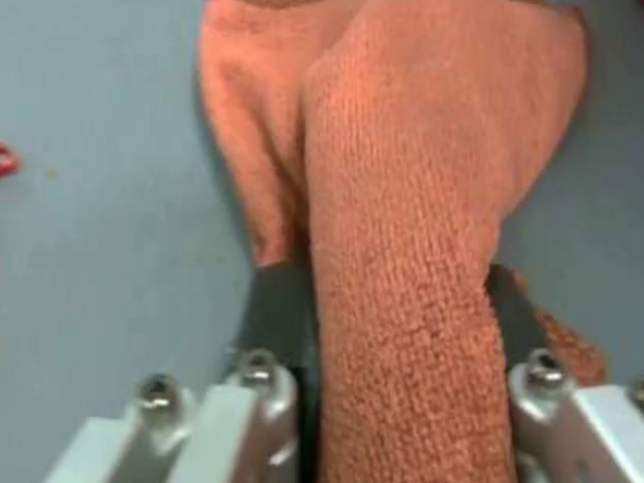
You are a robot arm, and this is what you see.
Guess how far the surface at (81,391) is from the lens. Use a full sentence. The depth of the surface at (81,391) is 120 millimeters.
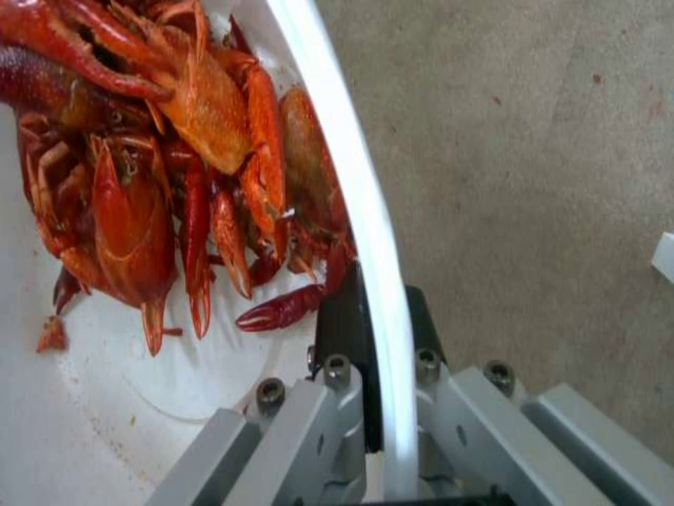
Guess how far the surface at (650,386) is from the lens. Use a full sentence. The depth of the surface at (650,386) is 666 millimeters.
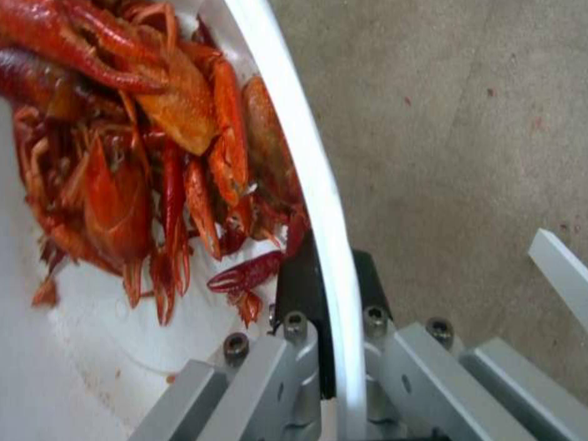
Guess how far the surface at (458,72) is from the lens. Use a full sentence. The depth of the surface at (458,72) is 637 millimeters.
